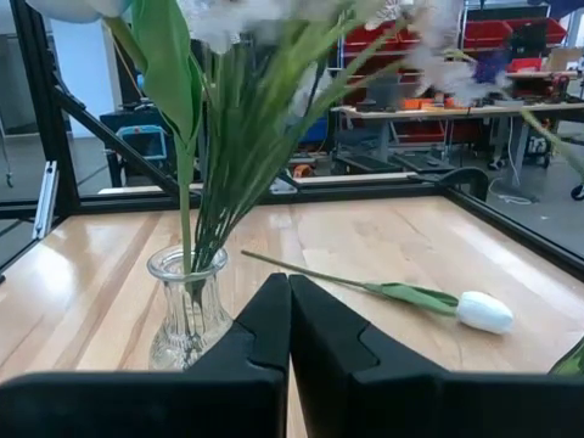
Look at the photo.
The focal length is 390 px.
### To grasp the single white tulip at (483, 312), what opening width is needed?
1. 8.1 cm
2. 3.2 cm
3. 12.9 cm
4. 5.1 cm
2

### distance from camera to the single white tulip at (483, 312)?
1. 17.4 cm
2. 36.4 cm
2

